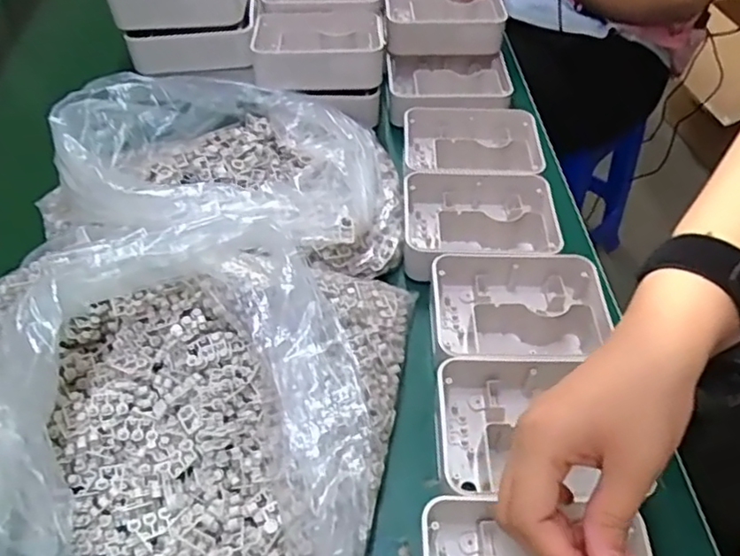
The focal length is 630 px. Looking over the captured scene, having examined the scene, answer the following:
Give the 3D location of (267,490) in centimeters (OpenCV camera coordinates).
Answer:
(-6.0, 12.5, 37.4)

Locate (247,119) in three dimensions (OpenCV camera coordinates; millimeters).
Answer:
(-120, -156, 622)

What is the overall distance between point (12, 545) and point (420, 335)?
30.3cm

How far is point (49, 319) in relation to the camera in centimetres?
34.3

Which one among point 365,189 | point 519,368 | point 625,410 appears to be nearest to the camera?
point 625,410

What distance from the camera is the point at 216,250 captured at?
414mm

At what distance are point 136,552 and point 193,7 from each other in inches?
18.39

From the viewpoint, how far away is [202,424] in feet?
1.321

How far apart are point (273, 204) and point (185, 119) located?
0.616 ft

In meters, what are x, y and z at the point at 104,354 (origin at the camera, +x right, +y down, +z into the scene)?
(-0.188, 0.054, 0.449)

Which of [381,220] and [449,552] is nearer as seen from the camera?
[449,552]

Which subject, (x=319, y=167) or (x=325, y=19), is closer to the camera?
(x=319, y=167)

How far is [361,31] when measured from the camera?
0.639 metres

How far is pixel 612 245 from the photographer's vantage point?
1.444 meters

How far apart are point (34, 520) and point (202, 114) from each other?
403mm

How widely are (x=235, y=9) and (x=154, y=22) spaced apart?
0.077 m

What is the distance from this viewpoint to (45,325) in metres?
0.338

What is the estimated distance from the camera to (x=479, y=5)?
0.687 meters

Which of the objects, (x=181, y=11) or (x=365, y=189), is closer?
(x=365, y=189)

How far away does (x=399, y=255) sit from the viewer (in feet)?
1.744

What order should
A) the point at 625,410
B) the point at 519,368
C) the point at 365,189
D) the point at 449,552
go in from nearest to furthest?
the point at 625,410 → the point at 449,552 → the point at 519,368 → the point at 365,189

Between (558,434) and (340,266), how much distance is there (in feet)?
0.883

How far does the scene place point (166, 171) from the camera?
1.880 feet
